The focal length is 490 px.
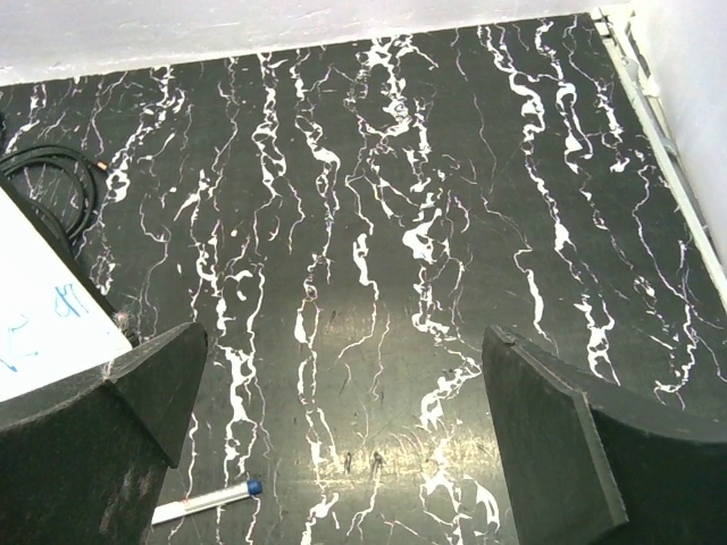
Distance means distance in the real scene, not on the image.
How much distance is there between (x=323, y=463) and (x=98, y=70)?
1.777 feet

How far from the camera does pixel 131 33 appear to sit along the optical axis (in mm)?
574

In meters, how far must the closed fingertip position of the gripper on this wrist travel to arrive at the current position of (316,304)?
0.28

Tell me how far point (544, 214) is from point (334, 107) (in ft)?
0.82

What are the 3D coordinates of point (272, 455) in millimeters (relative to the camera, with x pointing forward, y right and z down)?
(367, -69, 138)

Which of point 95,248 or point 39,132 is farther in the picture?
point 39,132

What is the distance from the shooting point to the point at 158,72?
59.0 centimetres

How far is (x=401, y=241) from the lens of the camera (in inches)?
17.58

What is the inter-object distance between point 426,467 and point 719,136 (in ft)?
1.29

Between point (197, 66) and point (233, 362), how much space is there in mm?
381

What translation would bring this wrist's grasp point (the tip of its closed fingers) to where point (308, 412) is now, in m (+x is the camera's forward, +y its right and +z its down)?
(0.231, -0.036, 0.090)

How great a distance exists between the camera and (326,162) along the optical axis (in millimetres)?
498

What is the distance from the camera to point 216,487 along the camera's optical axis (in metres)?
0.36

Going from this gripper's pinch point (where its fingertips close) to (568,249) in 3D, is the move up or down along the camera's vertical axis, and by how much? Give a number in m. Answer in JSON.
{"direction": "up", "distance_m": 0.039}

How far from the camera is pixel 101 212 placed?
1.620 ft

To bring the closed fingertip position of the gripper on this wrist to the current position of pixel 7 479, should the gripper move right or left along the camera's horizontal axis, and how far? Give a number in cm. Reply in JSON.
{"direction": "left", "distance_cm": 4.2}

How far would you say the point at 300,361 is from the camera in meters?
0.40

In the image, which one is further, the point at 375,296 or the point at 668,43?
the point at 668,43

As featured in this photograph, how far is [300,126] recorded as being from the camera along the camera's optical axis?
525 millimetres

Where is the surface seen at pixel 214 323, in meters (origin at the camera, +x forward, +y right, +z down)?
(0.424, -0.129, 0.044)

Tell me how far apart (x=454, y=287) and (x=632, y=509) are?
0.36 meters

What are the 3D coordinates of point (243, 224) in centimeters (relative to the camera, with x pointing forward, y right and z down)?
(47.1, -11.4, -4.6)

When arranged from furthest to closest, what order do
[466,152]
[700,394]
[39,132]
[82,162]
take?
[39,132]
[82,162]
[466,152]
[700,394]

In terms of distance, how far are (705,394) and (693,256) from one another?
12.1cm

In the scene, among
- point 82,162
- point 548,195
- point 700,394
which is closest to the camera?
point 700,394

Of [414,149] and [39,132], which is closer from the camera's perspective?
[414,149]

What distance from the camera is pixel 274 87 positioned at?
55.8 centimetres
